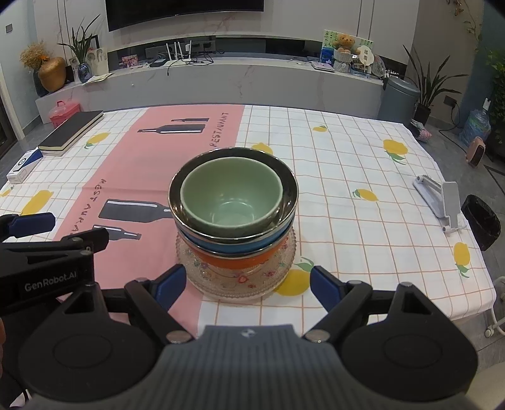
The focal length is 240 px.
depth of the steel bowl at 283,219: 20.7 cm.
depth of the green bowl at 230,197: 27.2 cm.
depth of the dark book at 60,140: 50.9 cm.
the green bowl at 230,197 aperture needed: 9.9 cm.
